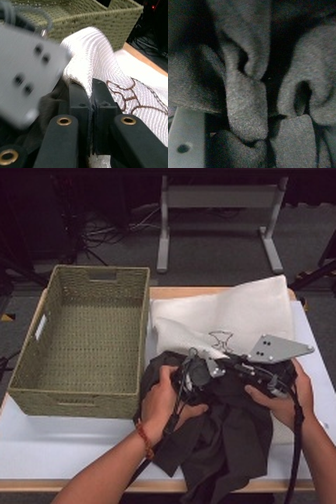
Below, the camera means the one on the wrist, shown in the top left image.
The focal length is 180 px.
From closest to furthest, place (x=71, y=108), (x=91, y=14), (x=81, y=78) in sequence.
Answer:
(x=71, y=108) < (x=81, y=78) < (x=91, y=14)

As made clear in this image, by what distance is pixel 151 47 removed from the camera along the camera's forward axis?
1.850 m

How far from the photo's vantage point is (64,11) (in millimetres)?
539

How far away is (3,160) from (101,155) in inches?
2.47

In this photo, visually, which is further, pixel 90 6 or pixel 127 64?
pixel 90 6

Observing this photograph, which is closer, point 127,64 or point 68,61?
point 68,61

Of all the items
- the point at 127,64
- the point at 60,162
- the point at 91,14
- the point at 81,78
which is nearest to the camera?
the point at 60,162

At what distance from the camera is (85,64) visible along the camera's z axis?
127mm

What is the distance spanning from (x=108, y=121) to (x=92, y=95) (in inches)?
0.92

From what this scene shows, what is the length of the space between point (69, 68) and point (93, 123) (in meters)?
0.041

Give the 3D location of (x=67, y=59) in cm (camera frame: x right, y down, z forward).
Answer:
(-1.1, -1.7, 12.1)

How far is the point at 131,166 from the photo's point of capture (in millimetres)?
71

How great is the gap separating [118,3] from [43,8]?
9.18 inches

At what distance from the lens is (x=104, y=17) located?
0.331 meters

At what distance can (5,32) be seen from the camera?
0.063 m

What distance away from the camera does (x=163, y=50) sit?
5.740 ft

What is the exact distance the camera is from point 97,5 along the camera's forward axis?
471 mm

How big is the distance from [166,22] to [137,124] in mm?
1817

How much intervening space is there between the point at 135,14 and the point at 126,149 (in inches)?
14.65

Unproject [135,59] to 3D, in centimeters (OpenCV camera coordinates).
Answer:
(12.5, -5.9, 43.8)

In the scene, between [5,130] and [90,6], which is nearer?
[5,130]

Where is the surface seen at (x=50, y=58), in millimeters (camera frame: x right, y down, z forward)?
(-16, -13, 85)

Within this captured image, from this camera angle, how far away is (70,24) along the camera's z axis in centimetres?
28.7
